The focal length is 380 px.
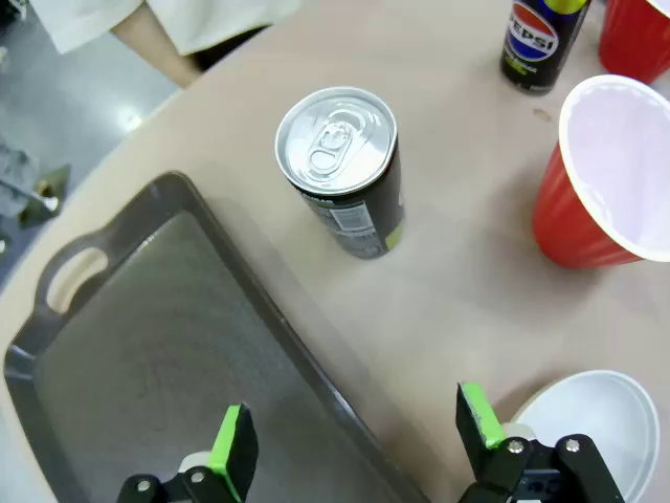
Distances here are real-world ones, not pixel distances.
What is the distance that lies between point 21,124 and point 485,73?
2.473m

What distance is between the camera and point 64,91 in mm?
1548

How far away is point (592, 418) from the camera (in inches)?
7.42

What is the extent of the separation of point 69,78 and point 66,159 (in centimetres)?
60.2

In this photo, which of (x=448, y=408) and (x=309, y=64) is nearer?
(x=448, y=408)

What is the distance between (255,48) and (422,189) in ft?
0.666

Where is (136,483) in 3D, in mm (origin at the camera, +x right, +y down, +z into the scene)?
(-59, 67, 87)

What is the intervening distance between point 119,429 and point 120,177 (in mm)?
219

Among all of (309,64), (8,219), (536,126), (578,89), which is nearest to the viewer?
(578,89)

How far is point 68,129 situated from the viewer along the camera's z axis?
57.60 inches

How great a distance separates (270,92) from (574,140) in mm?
233

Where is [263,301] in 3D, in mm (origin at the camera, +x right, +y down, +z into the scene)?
(-44, 27, 228)

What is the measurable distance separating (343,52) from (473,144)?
0.440 ft

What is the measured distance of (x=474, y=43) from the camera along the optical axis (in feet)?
0.889

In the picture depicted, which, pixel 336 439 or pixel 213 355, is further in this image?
pixel 213 355

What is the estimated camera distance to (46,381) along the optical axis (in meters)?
0.274

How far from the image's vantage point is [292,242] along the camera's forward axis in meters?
0.262

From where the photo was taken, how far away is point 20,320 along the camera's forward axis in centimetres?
29.8

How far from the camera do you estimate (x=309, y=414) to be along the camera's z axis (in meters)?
0.231

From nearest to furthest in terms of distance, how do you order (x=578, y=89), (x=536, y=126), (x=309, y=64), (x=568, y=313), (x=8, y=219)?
(x=578, y=89) → (x=568, y=313) → (x=536, y=126) → (x=309, y=64) → (x=8, y=219)

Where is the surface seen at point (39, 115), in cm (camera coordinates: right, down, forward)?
(-166.0, -79.4, 156.1)

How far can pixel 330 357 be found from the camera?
241 mm

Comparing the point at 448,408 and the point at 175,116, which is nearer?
the point at 448,408
